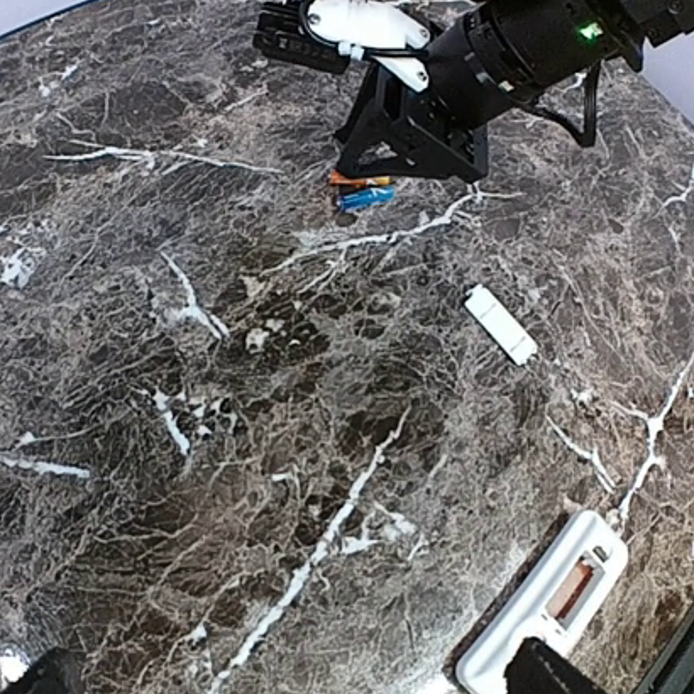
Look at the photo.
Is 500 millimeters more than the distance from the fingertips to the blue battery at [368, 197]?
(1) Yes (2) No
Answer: (1)
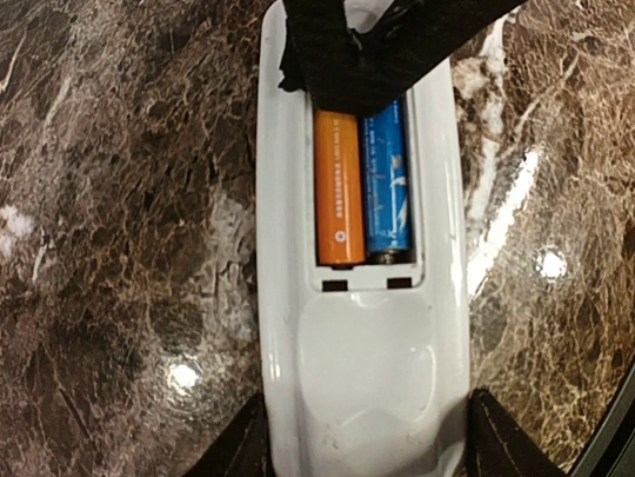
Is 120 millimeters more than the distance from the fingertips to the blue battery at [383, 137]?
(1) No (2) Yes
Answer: (2)
